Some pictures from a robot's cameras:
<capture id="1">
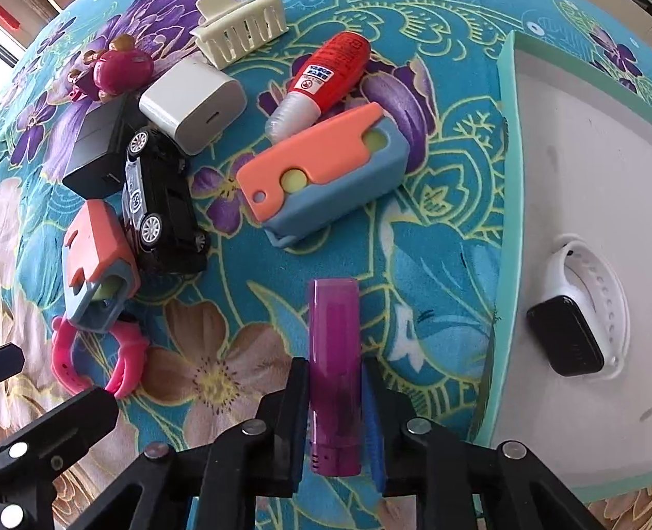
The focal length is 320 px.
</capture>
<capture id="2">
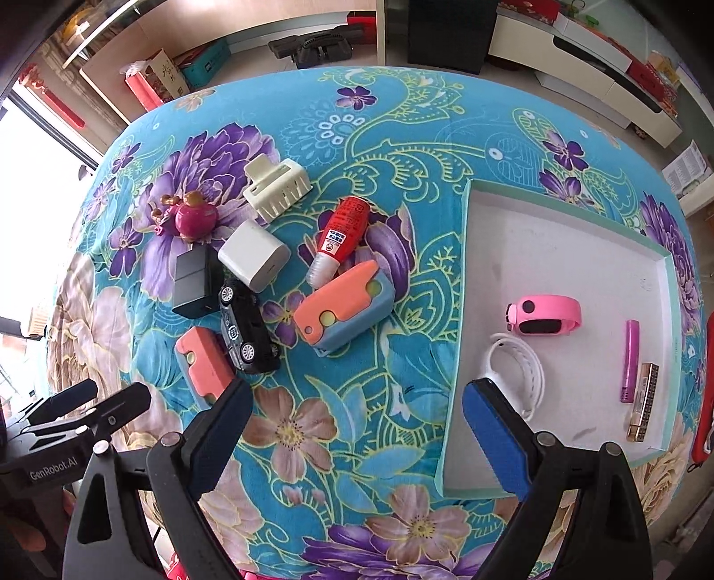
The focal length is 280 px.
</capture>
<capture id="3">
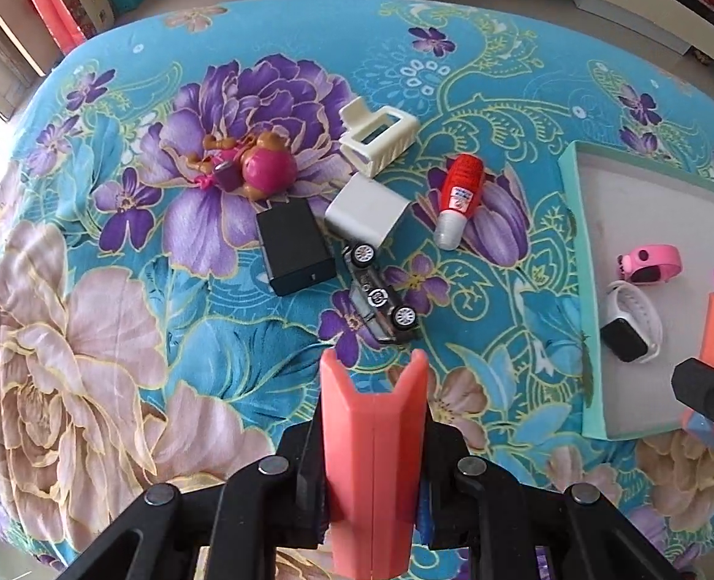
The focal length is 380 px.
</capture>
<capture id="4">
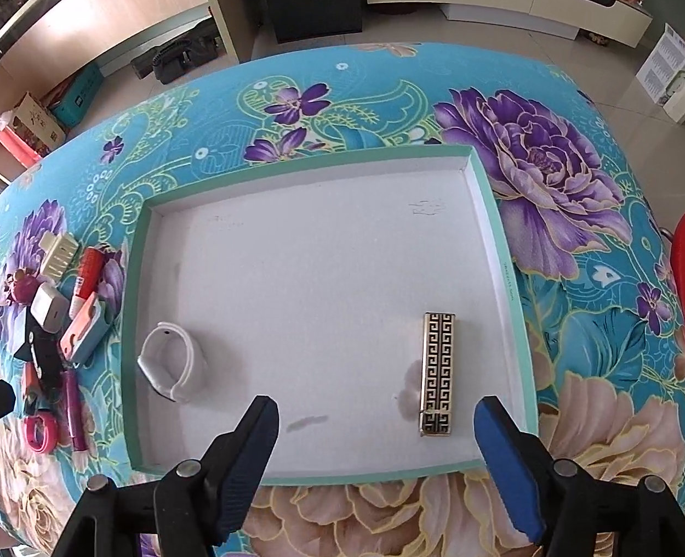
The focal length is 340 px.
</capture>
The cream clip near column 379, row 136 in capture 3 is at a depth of 0.243 metres.
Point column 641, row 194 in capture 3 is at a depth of 0.268 metres.
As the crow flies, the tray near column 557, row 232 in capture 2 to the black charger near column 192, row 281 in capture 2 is 0.313 metres.
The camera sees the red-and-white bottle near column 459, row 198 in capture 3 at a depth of 0.246 metres.
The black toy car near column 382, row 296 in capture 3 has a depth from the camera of 0.214 metres.
